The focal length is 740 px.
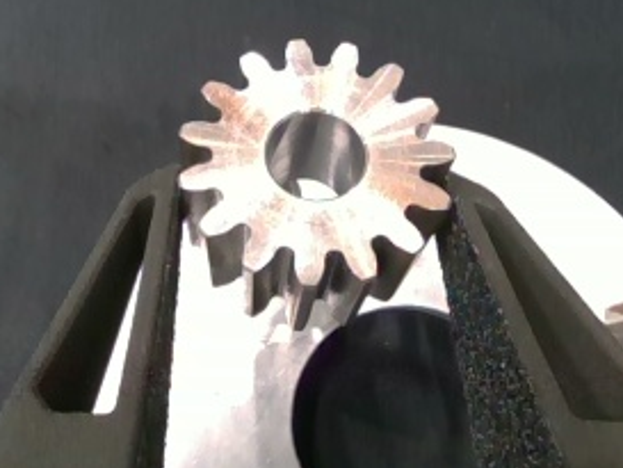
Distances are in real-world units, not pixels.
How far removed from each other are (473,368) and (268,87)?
5.1 centimetres

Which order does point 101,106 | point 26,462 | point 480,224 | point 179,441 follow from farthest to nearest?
point 101,106, point 179,441, point 480,224, point 26,462

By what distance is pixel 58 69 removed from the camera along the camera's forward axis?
0.600 ft

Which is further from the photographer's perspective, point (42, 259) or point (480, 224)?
point (42, 259)

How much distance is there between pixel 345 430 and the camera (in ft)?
0.552

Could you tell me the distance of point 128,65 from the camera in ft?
0.606

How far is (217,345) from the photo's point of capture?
0.538 ft

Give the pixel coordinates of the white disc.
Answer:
[589,272]

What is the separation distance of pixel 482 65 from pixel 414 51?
0.059ft

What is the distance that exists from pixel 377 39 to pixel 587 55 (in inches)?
2.15

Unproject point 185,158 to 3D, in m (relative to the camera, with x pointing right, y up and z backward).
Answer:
(-0.019, 0.012, -0.112)

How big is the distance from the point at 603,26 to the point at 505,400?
140 millimetres

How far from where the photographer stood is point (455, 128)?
0.588 feet

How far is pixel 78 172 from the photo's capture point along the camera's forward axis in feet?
0.584

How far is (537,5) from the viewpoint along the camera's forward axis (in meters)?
0.199

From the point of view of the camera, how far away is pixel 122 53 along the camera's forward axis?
0.608 ft

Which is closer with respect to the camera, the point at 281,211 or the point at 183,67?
the point at 281,211

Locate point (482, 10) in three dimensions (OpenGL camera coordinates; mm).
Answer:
(44, 59, -197)
